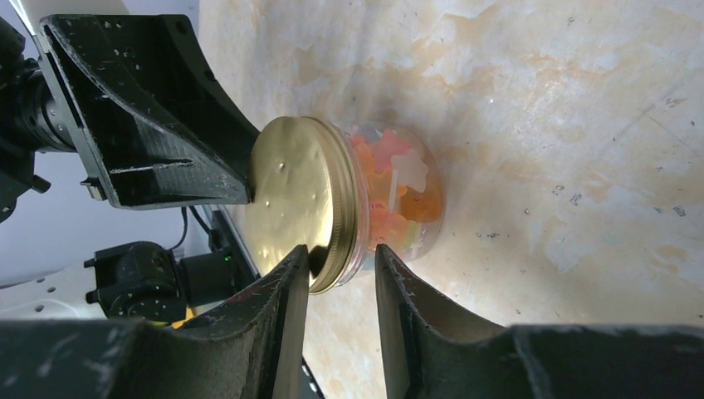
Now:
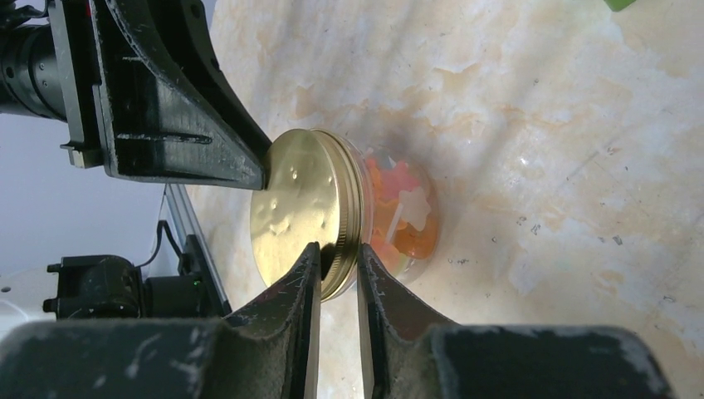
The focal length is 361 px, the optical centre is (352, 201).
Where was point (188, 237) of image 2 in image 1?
[214, 213]
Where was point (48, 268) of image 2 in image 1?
[85, 264]
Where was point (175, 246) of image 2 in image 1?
[203, 223]
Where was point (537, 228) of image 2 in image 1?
[578, 198]
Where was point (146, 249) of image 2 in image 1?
[178, 228]
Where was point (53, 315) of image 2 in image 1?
[97, 305]
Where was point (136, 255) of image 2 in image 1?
[168, 236]
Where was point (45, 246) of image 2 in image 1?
[84, 234]
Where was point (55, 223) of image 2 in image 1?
[88, 211]
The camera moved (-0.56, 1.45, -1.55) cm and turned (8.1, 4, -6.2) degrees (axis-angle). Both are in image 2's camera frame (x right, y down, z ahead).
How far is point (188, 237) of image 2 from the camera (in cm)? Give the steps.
In image 1: (214, 213)
Lens distortion: small
With the camera's turn undone = (214, 213) rotated by (-8.1, -4, 6.2) degrees = (179, 249)
Shift in y = 249 - 237 = 12 px
Pixels from centre = 249 - 201 = 48 px
Depth = (focal length × move down - pixels from centre × move ahead) / shift = (361 × 1.45 - 48 × (-1.55)) / 12 = (523.45 - (-74.4)) / 12 = 597.85 / 12 = 49.8 cm
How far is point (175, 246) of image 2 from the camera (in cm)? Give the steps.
In image 1: (203, 223)
Lens distortion: small
With the camera's turn undone = (203, 223) rotated by (-8.1, -4, 6.2) degrees = (165, 258)
Shift in y = 258 - 246 = 12 px
Pixels from centre = 258 - 201 = 57 px
Depth = (focal length × move down - pixels from centre × move ahead) / shift = (361 × 1.45 - 57 × (-1.55)) / 12 = (523.45 - (-88.35)) / 12 = 611.8 / 12 = 51.0 cm
